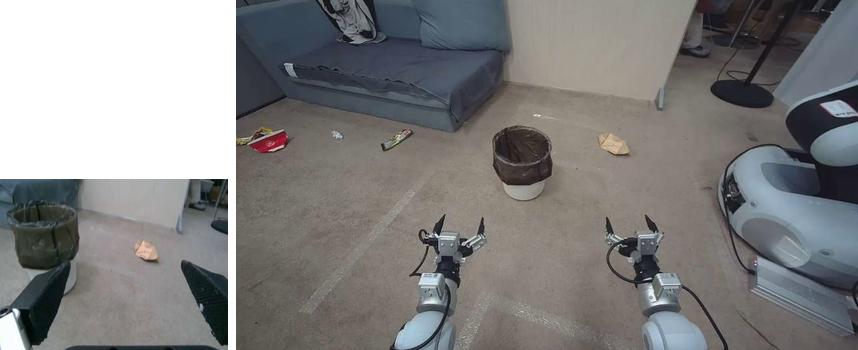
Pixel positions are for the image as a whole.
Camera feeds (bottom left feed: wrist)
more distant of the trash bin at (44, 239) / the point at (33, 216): The point at (33, 216).
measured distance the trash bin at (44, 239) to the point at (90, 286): 10.2 inches.
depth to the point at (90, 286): 24.2 inches.
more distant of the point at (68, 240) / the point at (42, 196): The point at (42, 196).
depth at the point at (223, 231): 56.3 inches.
